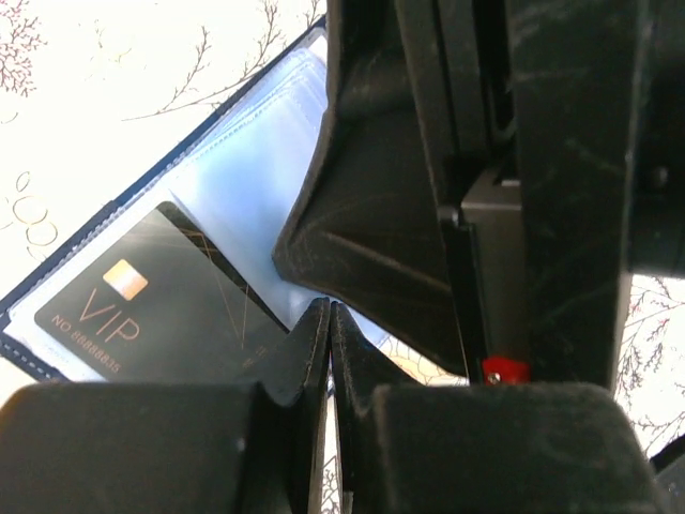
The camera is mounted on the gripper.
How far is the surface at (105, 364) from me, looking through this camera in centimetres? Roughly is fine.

13

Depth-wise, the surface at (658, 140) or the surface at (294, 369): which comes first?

surface at (658, 140)

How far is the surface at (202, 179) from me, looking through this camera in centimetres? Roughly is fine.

14

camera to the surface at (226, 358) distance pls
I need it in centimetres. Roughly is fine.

15

